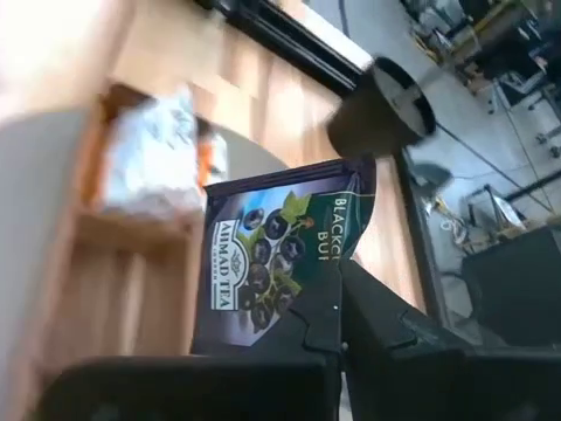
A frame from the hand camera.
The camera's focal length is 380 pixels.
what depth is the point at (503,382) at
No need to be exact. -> 3 cm
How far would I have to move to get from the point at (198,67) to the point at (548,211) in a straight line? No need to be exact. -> 377 cm
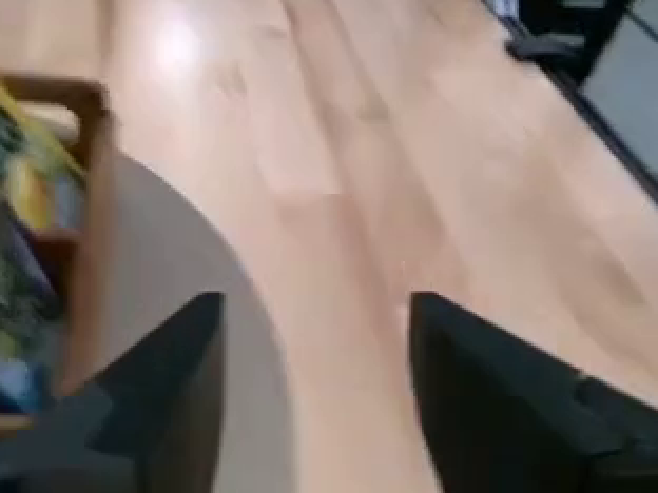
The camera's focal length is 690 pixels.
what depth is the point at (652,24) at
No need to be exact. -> 292 cm
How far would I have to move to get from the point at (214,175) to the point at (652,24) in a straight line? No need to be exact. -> 304 cm
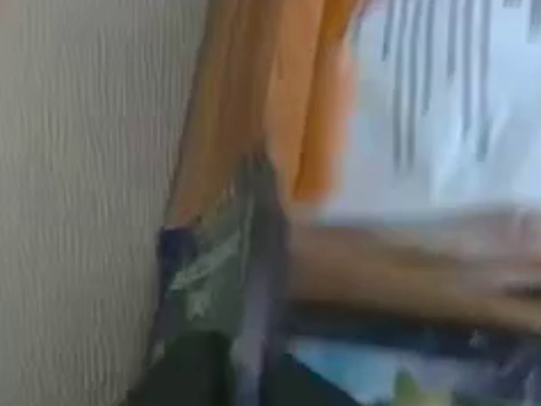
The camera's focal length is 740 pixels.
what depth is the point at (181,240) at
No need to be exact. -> 15 cm
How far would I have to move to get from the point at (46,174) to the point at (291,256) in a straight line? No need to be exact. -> 6 cm
